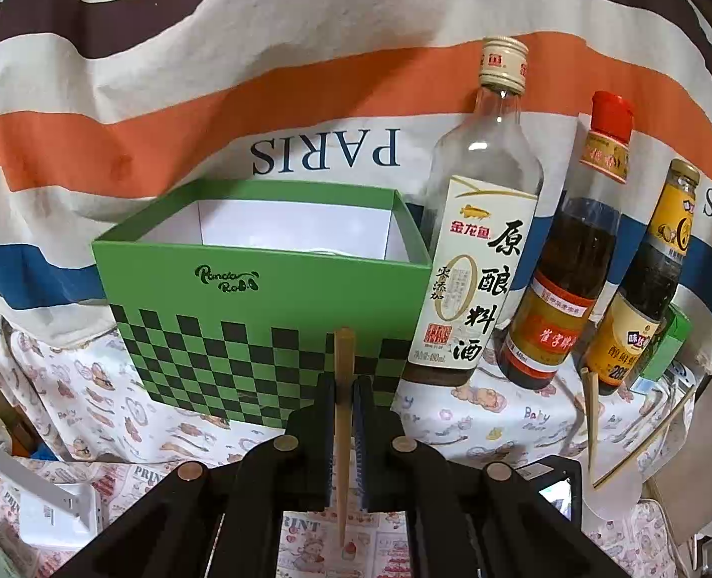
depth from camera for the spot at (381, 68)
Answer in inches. 7.5
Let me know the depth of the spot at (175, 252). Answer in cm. 12.1
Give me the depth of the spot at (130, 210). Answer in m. 0.188
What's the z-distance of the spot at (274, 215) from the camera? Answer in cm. 24.7
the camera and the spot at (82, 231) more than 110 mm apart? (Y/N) Y
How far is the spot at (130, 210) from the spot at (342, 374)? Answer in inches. 8.2
